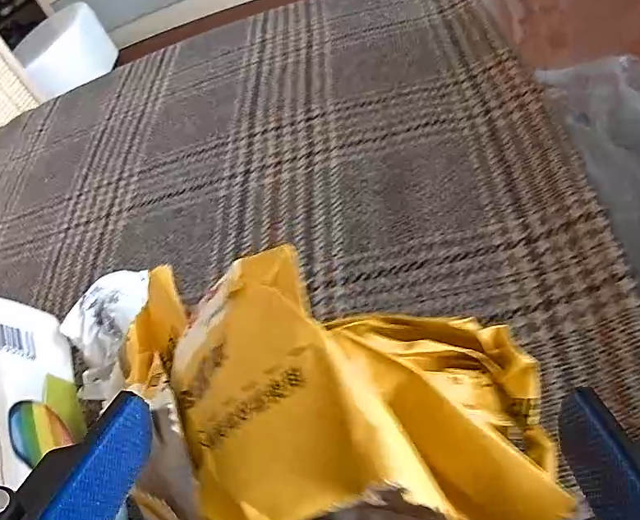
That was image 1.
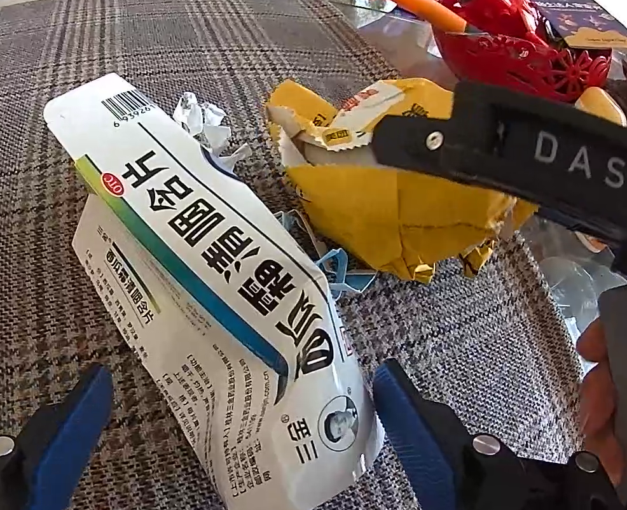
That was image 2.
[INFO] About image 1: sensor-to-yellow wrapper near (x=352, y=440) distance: 8.4 centimetres
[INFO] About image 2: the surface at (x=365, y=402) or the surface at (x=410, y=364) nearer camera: The surface at (x=365, y=402)
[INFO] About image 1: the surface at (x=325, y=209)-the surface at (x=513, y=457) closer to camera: The surface at (x=513, y=457)
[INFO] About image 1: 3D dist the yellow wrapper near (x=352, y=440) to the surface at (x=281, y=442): 1.6 centimetres
